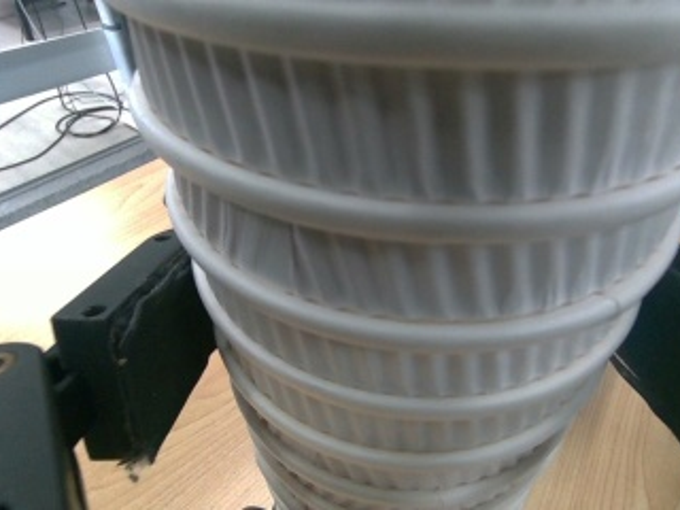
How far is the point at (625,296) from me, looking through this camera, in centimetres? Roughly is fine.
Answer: 5cm, roughly.
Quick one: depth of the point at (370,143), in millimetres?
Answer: It's about 35mm away.
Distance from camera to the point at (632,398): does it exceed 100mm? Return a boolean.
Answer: True
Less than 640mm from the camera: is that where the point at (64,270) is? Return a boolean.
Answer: True
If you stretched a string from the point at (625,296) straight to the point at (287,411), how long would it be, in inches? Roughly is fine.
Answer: Somewhere around 2in.
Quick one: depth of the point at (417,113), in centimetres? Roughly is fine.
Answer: Close to 3cm.
